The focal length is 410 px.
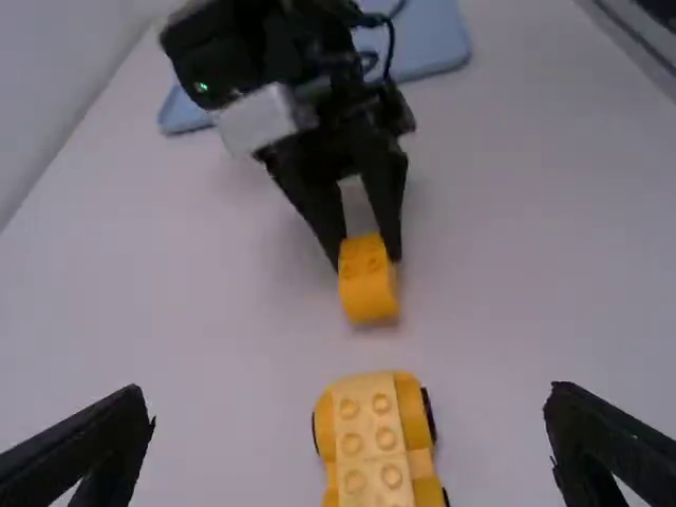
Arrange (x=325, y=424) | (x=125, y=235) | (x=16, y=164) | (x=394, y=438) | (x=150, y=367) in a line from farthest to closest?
1. (x=16, y=164)
2. (x=125, y=235)
3. (x=150, y=367)
4. (x=325, y=424)
5. (x=394, y=438)

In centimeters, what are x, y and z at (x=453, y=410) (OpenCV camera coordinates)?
(5.8, 8.4, 22.6)

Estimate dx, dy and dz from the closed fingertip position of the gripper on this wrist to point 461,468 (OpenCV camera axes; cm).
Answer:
(5.7, 7.2, 11.2)

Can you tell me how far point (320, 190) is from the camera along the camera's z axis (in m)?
0.275

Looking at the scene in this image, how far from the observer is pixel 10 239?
0.443 m

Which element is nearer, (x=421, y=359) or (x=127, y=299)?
(x=421, y=359)

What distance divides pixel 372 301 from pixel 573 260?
136 millimetres

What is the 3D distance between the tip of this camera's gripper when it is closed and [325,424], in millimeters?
123

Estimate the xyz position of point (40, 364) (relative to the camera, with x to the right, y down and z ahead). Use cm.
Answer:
(-23.8, 8.3, 31.7)

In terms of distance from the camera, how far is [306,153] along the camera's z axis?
26.2 cm

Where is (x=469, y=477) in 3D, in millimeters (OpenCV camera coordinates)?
(61, 110, 203)

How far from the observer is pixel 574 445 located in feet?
0.274

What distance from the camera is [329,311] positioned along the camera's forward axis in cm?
28.7

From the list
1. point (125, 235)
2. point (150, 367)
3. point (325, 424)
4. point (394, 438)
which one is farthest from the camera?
point (125, 235)

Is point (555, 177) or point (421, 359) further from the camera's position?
point (555, 177)

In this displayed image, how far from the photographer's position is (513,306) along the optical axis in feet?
0.841

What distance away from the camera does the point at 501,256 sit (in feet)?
0.926

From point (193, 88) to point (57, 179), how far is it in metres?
0.410

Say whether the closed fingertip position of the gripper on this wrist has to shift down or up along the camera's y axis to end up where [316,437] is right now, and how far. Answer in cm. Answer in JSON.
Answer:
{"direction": "down", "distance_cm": 5.7}

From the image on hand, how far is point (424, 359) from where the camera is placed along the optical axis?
0.248 m

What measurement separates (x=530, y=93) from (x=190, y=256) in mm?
350

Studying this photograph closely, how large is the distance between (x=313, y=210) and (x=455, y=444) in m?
0.158

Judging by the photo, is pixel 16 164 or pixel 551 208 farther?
pixel 16 164

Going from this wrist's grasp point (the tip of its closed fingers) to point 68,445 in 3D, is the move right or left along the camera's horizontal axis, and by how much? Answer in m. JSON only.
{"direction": "left", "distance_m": 0.047}

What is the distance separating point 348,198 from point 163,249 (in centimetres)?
17.3

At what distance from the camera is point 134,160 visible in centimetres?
48.8

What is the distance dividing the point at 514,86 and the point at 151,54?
2.049 feet
